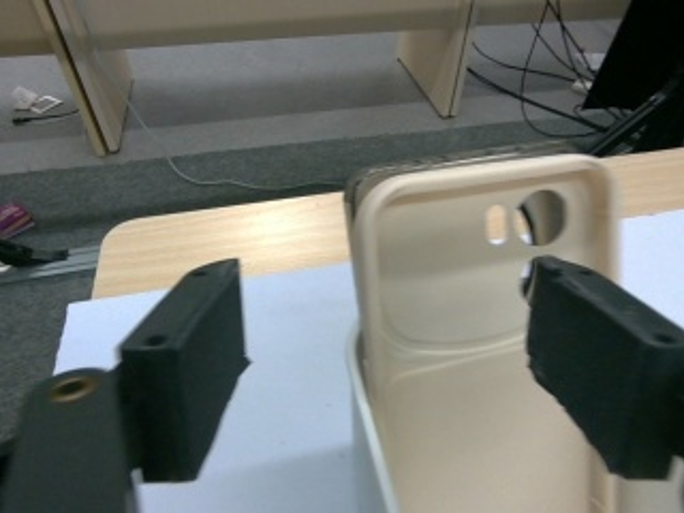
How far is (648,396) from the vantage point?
0.068 metres

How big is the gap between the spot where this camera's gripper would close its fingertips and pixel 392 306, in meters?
0.027

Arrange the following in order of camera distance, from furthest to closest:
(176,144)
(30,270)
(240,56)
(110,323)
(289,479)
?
(240,56), (176,144), (30,270), (110,323), (289,479)

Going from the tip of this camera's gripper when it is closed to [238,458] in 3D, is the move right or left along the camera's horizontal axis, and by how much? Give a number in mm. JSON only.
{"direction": "left", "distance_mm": 61}

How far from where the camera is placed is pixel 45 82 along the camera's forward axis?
193.7cm

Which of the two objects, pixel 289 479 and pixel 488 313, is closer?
pixel 488 313

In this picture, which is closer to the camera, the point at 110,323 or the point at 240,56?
the point at 110,323

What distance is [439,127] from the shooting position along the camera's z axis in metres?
1.699

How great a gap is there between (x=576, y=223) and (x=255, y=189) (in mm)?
1367

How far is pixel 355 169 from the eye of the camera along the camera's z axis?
59.62 inches

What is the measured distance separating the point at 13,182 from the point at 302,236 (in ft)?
5.031

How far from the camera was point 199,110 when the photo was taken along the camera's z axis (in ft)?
5.917

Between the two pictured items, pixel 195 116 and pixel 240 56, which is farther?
pixel 240 56

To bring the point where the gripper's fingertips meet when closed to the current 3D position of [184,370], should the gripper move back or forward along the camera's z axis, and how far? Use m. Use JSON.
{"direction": "back", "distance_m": 0.043}

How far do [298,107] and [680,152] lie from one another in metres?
1.531

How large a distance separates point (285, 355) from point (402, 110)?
5.470 feet

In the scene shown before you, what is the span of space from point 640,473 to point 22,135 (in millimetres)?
2051

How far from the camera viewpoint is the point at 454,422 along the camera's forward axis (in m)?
0.150

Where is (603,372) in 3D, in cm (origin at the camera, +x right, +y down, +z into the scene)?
(4.4, 1.9, 7.6)

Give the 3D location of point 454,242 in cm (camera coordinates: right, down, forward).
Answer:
(3.4, -0.4, 13.9)

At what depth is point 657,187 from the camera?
40.1cm

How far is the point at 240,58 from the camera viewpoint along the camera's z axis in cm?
212.8

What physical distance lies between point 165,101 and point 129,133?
0.251 metres

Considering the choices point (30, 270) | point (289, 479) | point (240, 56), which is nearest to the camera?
point (289, 479)

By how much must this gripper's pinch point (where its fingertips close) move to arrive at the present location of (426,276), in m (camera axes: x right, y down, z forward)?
(0.014, -0.001, 0.027)

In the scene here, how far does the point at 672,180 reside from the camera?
407 millimetres

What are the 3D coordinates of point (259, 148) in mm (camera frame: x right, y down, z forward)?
(-284, -373, 1607)
